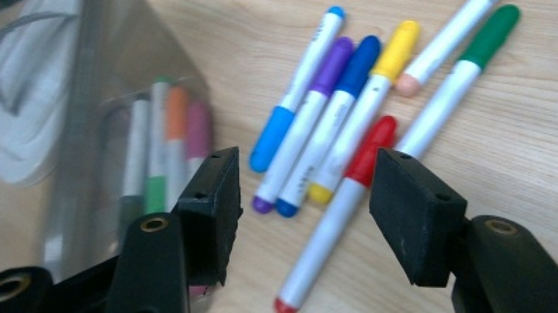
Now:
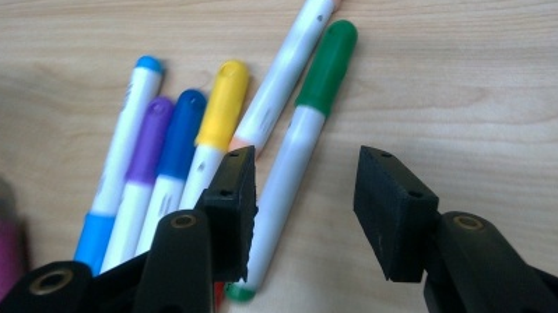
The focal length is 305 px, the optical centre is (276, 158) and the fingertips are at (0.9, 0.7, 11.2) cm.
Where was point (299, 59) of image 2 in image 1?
[467, 27]
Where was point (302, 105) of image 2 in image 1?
[465, 60]
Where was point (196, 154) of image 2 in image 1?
[369, 81]
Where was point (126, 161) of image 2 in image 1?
[312, 75]
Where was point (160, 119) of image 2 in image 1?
[344, 51]
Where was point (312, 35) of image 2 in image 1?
[482, 11]
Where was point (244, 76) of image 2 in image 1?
[417, 32]
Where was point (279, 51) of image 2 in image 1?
[450, 19]
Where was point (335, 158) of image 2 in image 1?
[479, 106]
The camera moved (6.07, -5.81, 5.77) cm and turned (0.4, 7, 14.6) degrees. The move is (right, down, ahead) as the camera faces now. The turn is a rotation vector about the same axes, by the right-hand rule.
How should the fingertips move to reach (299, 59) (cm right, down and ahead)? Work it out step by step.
In image 1: (467, 27)
Lens distortion: small
Corrected for the turn = (467, 27) rotated by (-0.4, -7, -14.6) degrees = (383, 0)
Disparity in x = 383 − 299 = 84 px
Pixels from centre = 383 − 276 = 107 px
Depth = (focal length × move right − pixels from centre × move ahead) / disparity = (305 × 6.07 − 107 × 5.77) / 84 = (1851.35 − 617.39) / 84 = 1233.96 / 84 = 14.7 cm
Right of the camera = (x − centre x) × depth / focal length = (299 − 276) × 14.7 / 305 = 1.1 cm
Down from the camera = (y − centre y) × depth / focal length = (59 − 158) × 14.7 / 305 = -4.8 cm
From the fingertips = (right, down, depth) − fingertips = (1.1, -4.8, 14.7) − (0.9, 0.7, 11.2) = (0.2, -5.5, 3.5) cm
Between the fingers? no
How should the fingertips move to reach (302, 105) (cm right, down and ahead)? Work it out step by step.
In image 1: (465, 60)
Lens distortion: small
Corrected for the turn = (465, 60) rotated by (-0.4, -7, -14.6) degrees = (389, 31)
Disparity in x = 389 − 302 = 87 px
Pixels from centre = 389 − 276 = 113 px
Depth = (focal length × move right − pixels from centre × move ahead) / disparity = (305 × 6.07 − 113 × 5.77) / 87 = (1851.35 − 652.01) / 87 = 1199.34 / 87 = 13.8 cm
Right of the camera = (x − centre x) × depth / focal length = (302 − 276) × 13.8 / 305 = 1.2 cm
Down from the camera = (y − centre y) × depth / focal length = (105 − 158) × 13.8 / 305 = -2.4 cm
From the fingertips = (right, down, depth) − fingertips = (1.2, -2.4, 13.8) − (0.9, 0.7, 11.2) = (0.3, -3.1, 2.6) cm
Between the fingers? no
